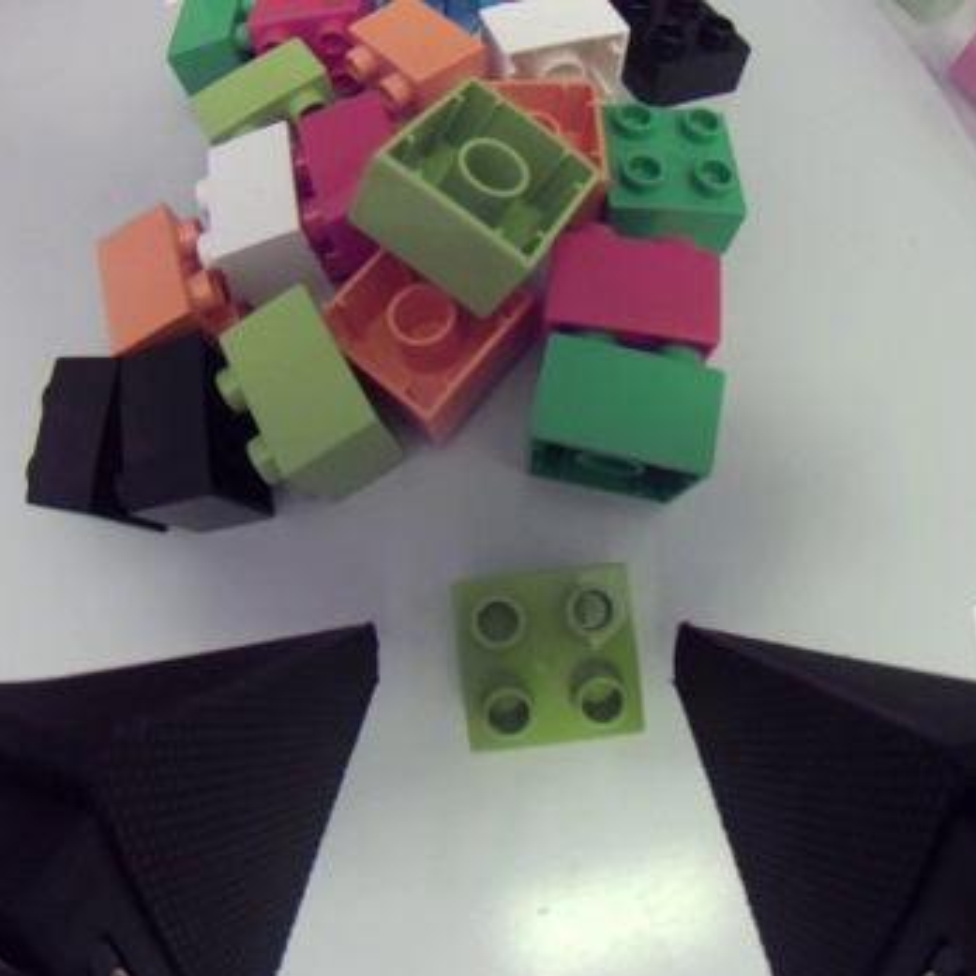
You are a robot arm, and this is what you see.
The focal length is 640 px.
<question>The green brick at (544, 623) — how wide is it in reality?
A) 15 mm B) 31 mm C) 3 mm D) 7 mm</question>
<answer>B</answer>
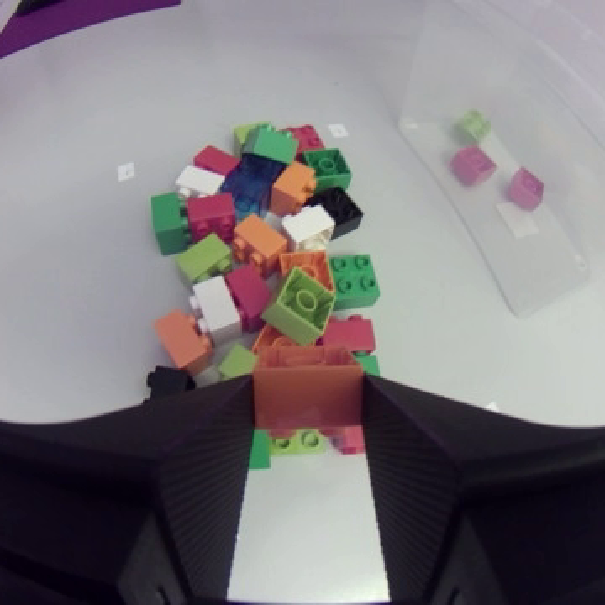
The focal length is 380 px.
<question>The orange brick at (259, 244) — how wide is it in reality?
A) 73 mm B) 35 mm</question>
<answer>B</answer>
